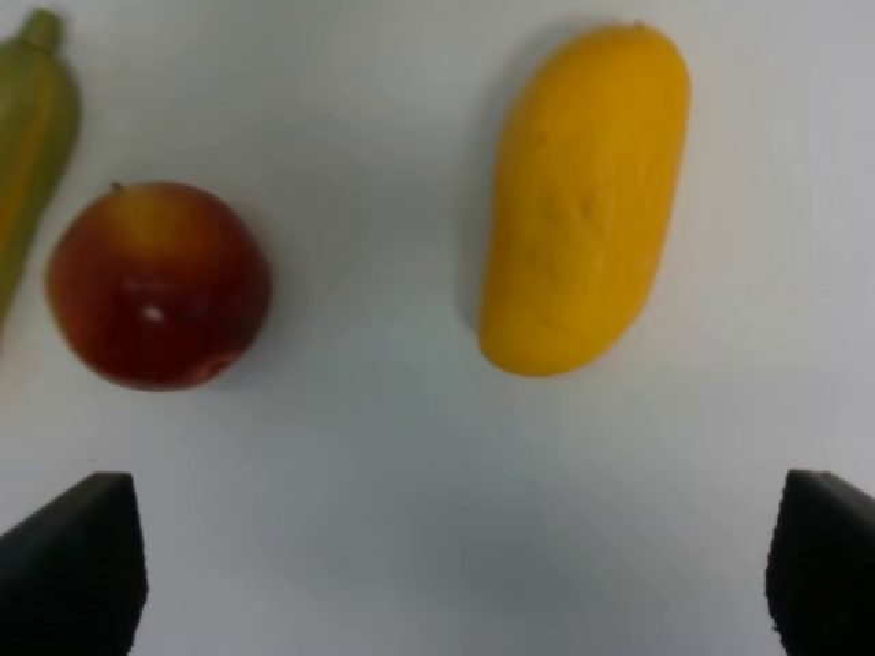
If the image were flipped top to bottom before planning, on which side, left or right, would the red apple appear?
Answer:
left
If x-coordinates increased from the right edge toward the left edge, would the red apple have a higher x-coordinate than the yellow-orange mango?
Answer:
yes
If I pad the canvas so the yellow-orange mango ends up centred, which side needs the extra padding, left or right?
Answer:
right
